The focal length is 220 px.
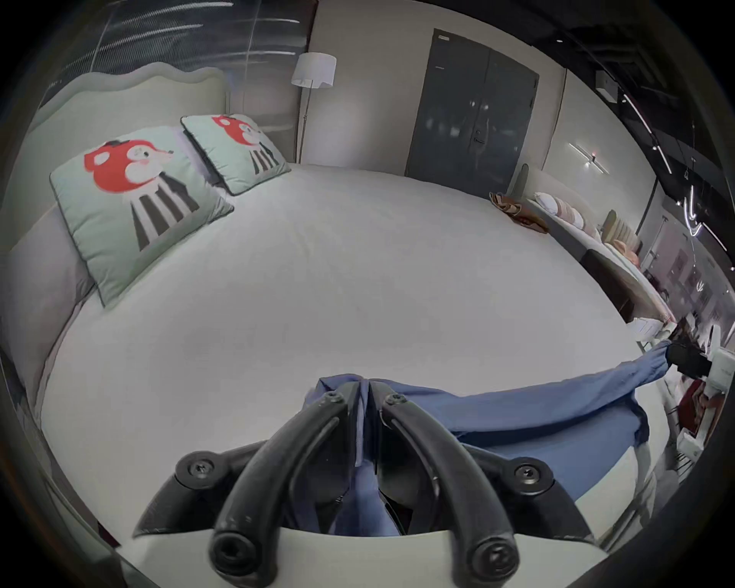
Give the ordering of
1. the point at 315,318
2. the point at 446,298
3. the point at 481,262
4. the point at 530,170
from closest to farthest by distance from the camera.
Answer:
1. the point at 315,318
2. the point at 446,298
3. the point at 481,262
4. the point at 530,170

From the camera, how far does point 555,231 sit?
1686mm

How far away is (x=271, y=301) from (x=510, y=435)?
33.5cm

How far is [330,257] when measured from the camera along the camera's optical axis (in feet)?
1.26

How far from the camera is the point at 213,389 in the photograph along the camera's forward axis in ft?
0.59

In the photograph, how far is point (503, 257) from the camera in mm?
515

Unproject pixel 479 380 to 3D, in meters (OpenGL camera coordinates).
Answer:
(0.139, -0.109, -0.236)

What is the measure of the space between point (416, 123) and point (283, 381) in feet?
9.31

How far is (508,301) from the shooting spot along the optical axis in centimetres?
37.0

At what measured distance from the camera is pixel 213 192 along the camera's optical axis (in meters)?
0.43

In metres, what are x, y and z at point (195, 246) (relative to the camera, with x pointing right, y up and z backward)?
(-0.363, 0.099, -0.358)

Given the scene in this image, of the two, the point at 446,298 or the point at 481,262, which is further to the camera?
the point at 481,262

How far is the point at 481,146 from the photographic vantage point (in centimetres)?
209.4

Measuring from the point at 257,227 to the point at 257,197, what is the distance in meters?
0.24

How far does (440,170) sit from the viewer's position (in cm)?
238.5

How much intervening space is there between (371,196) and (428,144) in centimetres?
220.5

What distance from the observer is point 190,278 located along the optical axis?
0.29m

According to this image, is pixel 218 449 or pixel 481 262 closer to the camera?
pixel 218 449

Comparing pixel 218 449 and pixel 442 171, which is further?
pixel 442 171

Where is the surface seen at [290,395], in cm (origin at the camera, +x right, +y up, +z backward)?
(-7.9, -10.3, -19.7)

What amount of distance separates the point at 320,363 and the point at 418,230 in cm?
42.4

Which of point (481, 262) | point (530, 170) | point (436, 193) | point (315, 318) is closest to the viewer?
point (315, 318)

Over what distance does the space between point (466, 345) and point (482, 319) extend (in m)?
0.07
